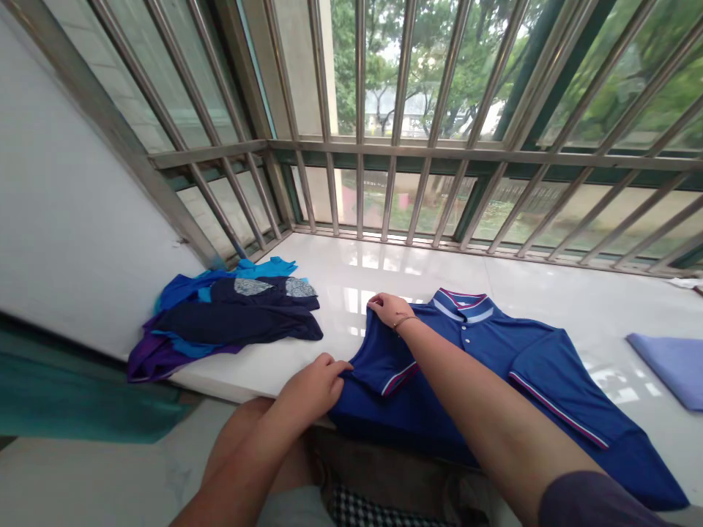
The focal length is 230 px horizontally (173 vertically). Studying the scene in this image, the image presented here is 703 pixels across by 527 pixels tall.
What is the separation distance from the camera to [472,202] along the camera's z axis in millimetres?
736

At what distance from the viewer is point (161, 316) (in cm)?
55.3

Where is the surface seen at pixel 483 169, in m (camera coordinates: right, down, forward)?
(0.401, -0.376, 0.646)

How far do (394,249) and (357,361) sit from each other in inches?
23.00

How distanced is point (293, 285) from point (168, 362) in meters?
0.324

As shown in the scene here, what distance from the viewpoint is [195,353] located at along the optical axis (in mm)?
514

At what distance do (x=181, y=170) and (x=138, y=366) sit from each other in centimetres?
55.6

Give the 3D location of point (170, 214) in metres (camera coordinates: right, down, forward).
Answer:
(-0.398, -0.143, 0.524)

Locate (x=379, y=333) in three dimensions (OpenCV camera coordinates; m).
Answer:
(0.067, 0.218, 0.540)

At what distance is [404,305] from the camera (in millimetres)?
543

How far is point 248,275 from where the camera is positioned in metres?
0.702

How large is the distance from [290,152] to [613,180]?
3.132 ft

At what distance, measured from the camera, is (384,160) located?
667 millimetres

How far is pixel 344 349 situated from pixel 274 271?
1.243ft

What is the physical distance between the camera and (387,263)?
3.407 feet

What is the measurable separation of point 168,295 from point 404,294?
3.107 ft

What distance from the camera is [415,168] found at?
0.691 m

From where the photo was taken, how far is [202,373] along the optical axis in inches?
23.45
